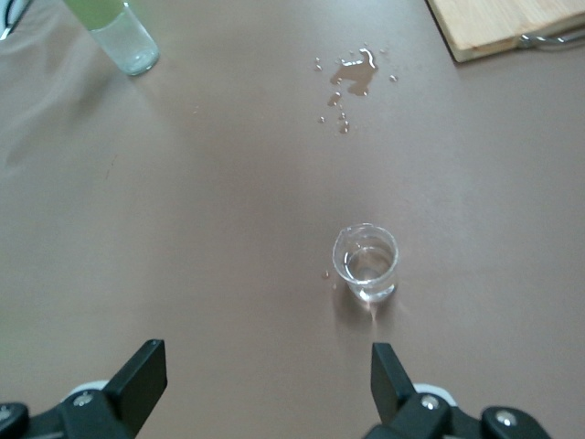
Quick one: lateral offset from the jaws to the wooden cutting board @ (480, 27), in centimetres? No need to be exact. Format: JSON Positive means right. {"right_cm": 22}
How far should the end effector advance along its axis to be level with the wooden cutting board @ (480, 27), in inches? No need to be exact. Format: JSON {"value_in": 10}
